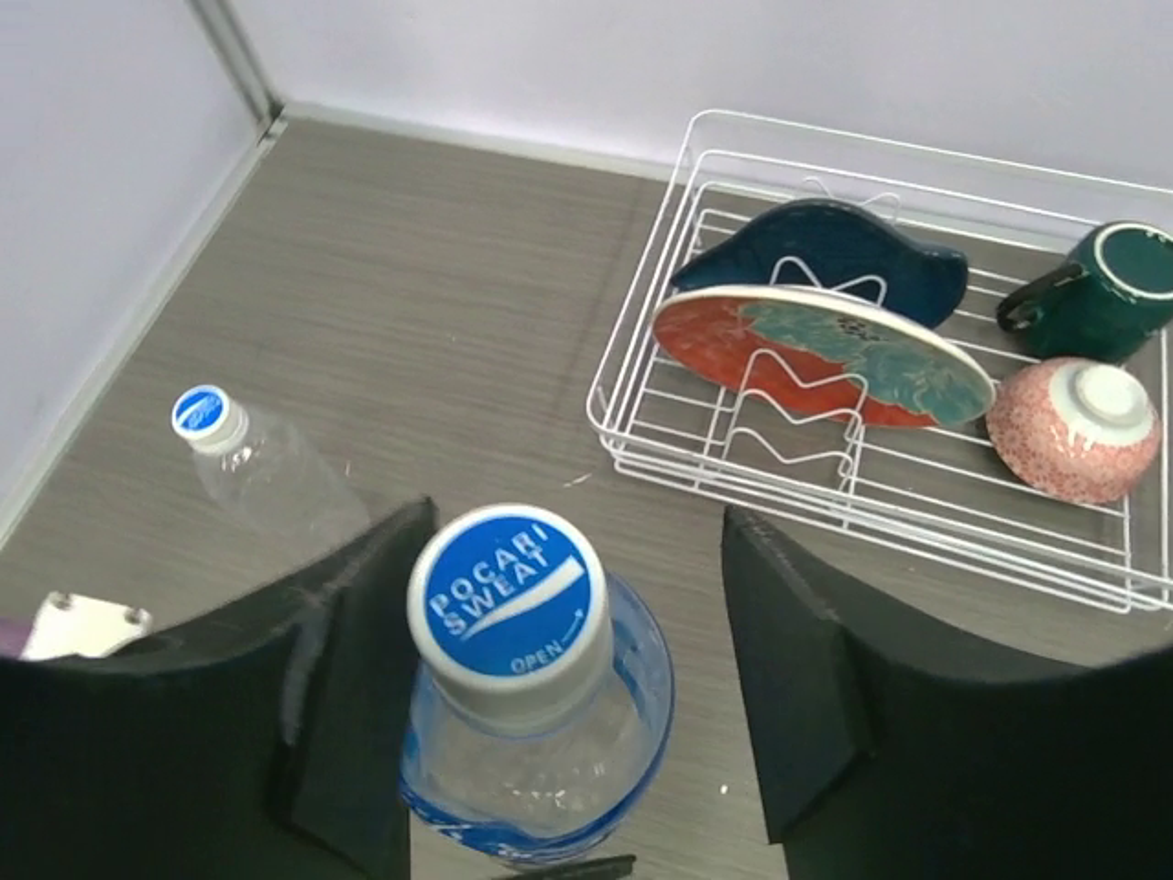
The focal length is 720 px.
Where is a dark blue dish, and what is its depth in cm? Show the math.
Pixel: (840, 239)
Opposite edges: (727, 240), (966, 276)
Apparent size = sqrt((966 - 727)**2 + (276 - 240)**2) = 242 px
True size ~ 16.3 cm
Depth = focal length * true size / apparent size = 720 * 16.3 / 242 = 48.5 cm
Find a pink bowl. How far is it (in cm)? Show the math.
Pixel: (1073, 422)
Opposite edges: (1043, 491), (1106, 364)
Apparent size = sqrt((1106 - 1043)**2 + (491 - 364)**2) = 142 px
True size ~ 9.7 cm
Depth = focal length * true size / apparent size = 720 * 9.7 / 142 = 49.2 cm
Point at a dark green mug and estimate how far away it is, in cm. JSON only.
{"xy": [1106, 301], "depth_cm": 50.4}
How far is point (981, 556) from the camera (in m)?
0.513
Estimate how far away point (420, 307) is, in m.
0.647
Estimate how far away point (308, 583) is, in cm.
9.9
